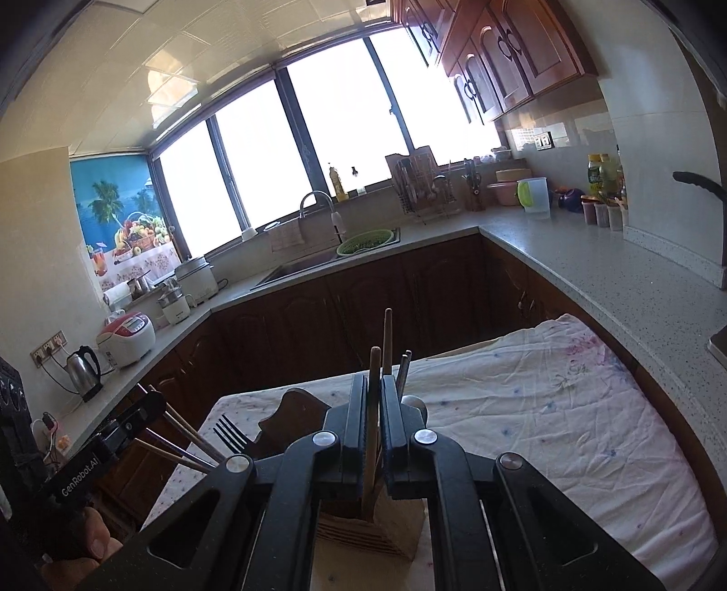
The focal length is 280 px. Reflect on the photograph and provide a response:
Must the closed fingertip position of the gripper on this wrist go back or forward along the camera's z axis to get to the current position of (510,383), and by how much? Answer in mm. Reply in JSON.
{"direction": "forward", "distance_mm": 234}

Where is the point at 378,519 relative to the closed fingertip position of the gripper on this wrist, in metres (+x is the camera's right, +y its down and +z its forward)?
(0.005, 0.100, 0.018)

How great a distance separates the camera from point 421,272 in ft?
3.924

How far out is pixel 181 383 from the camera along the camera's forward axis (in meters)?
1.072

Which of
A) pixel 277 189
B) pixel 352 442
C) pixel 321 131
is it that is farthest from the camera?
pixel 277 189

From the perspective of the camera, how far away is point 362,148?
5.357 feet

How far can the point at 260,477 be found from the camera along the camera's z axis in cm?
6.3

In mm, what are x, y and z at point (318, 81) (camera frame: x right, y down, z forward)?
(-358, -1614, 1439)

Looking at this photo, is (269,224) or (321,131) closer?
(321,131)

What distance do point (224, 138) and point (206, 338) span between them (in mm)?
1543

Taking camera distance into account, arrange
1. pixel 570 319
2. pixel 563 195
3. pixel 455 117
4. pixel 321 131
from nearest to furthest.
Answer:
1. pixel 570 319
2. pixel 563 195
3. pixel 455 117
4. pixel 321 131

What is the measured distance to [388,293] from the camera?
125.6 centimetres

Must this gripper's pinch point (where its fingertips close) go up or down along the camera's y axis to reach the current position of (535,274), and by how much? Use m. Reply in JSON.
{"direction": "up", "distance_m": 0.134}

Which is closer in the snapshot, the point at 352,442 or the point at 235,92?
the point at 352,442

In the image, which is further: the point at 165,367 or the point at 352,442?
the point at 165,367

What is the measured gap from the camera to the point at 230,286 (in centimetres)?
179.1

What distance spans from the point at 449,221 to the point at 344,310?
27.15 inches

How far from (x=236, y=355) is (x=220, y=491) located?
1.643 meters

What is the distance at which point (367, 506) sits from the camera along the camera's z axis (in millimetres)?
155

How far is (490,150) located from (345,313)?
1380 millimetres

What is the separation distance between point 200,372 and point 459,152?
2.007 m

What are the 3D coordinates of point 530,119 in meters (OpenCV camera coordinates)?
(0.853, -1.019, 1.037)

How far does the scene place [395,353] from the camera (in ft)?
4.548

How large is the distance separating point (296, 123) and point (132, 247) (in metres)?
1.495

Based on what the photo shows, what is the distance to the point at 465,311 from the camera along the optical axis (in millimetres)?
1249

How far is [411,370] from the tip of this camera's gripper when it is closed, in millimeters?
349

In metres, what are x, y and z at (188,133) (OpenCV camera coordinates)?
(-1.499, -1.482, 1.602)
